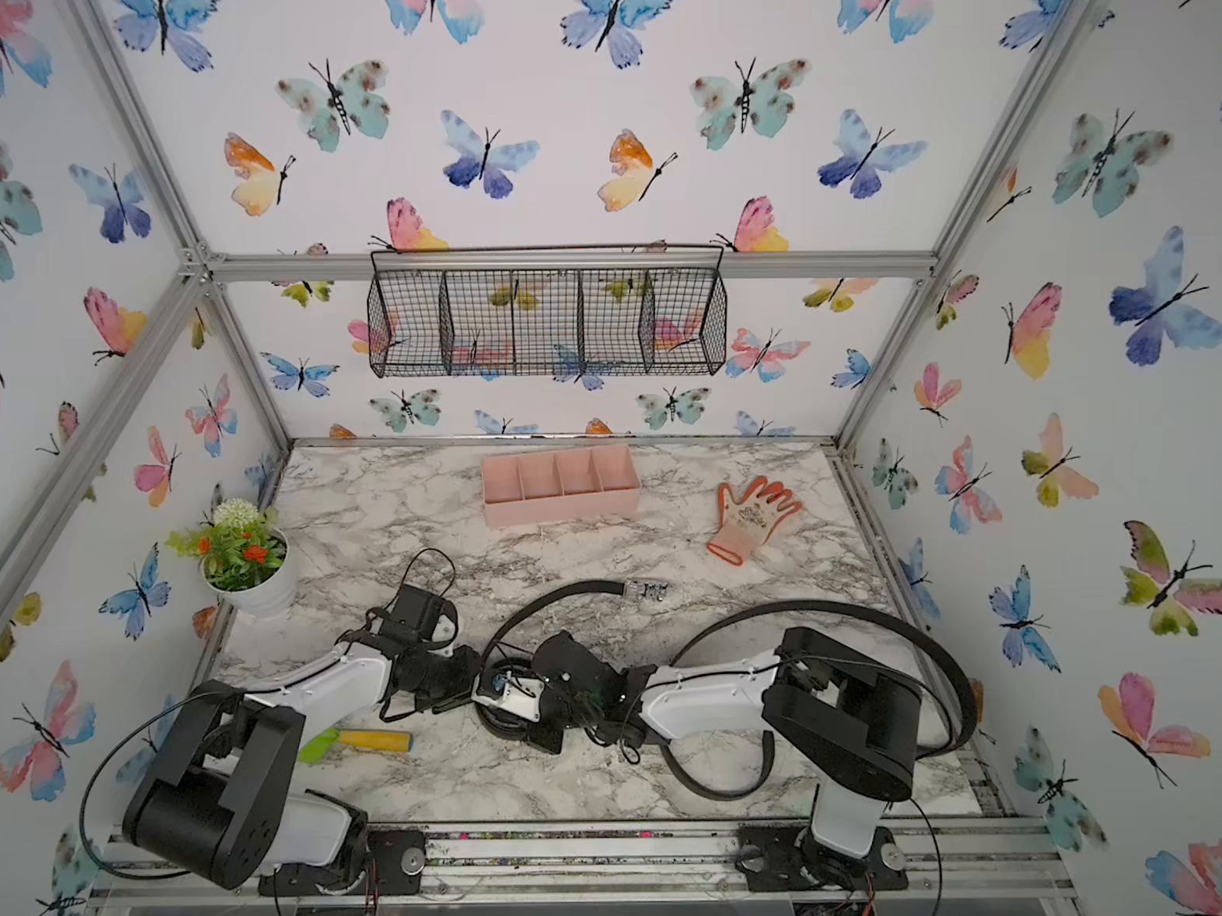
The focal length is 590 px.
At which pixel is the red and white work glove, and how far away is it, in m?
(745, 523), 1.089 m
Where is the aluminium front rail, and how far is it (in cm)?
(455, 852), 76.5 cm
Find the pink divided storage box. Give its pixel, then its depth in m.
(568, 482), 1.165 m
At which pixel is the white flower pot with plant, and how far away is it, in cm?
(242, 548), 87.1 cm
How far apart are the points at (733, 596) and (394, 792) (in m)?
0.613
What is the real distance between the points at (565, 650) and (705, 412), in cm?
73.0
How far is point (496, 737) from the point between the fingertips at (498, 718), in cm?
2.7
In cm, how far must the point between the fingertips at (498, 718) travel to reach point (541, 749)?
10.0
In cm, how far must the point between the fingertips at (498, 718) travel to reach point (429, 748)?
10.8
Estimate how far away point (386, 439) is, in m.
1.272
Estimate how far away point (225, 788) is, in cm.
45.4
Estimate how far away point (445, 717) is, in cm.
86.8
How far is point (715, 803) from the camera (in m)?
0.802
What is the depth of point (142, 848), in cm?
42.8
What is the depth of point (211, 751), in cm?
48.5
